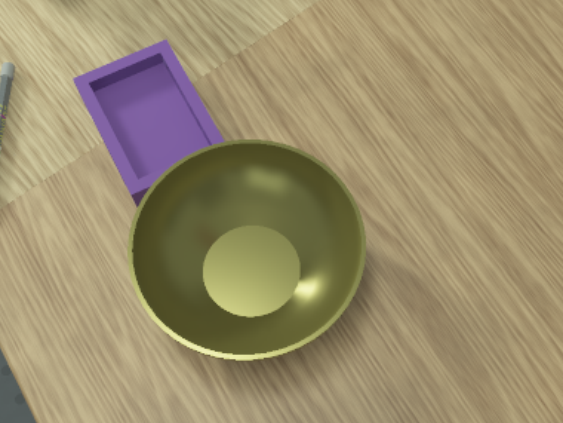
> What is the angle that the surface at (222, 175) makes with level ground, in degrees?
52
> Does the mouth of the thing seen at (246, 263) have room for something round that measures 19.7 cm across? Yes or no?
No.
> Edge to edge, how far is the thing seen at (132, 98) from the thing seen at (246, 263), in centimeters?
1.3
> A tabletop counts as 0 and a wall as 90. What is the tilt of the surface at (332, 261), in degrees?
41
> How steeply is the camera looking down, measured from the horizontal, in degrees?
65
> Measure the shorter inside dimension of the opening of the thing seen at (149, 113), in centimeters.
5.0
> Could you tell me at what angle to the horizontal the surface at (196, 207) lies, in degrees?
42
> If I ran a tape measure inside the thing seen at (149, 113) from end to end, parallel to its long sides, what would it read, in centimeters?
7.8
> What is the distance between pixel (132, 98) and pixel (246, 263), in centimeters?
13.6
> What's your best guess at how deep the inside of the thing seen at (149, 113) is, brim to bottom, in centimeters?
1.1
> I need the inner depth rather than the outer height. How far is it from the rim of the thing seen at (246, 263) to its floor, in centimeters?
4.1
